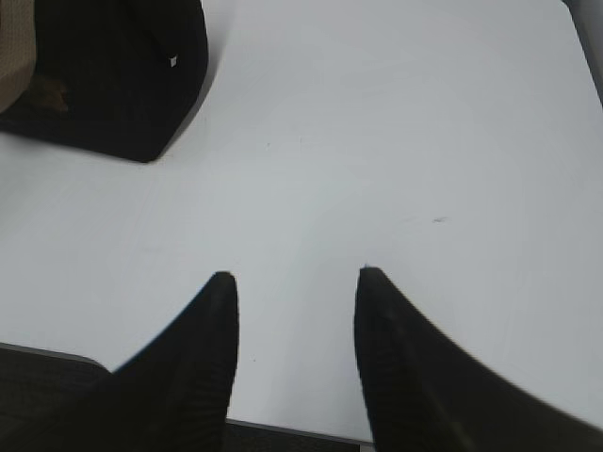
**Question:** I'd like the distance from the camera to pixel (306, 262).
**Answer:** 0.369 m

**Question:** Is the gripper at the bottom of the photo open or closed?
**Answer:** Open

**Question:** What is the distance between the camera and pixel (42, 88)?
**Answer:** 0.352 m

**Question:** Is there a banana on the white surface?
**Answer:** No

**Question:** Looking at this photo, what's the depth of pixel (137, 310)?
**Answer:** 0.344 m

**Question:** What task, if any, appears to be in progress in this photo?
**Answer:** Unclear; possibly approaching a white surface

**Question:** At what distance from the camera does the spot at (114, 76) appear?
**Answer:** 0.356 m

